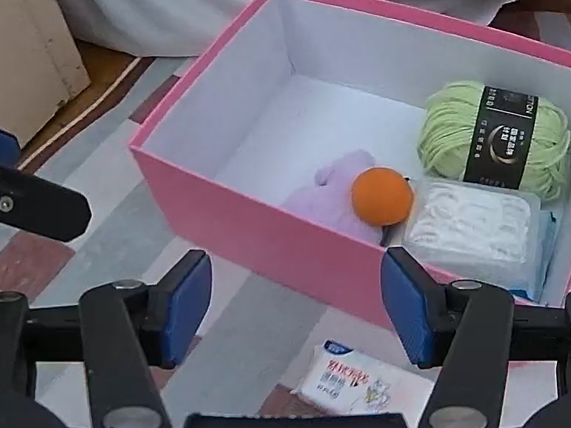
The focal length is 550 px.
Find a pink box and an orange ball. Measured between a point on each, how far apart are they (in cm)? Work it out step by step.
Pink box: at (223, 209), depth ≈ 34.3 cm
Orange ball: at (382, 195), depth ≈ 37.0 cm
Gap in the image plane ≈ 10.4 cm
Depth gap = 37.0 − 34.3 = 2.7 cm
Straight-line distance = √(gap in the image plane² + depth gap²) = √(10.4² + 2.7²) = 10.7 cm
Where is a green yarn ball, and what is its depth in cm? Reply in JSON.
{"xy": [493, 139], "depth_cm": 37.7}
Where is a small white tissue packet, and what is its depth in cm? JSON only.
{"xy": [356, 387], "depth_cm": 31.9}
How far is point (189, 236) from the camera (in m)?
0.42
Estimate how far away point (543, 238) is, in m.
0.37
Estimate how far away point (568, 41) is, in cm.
42.9
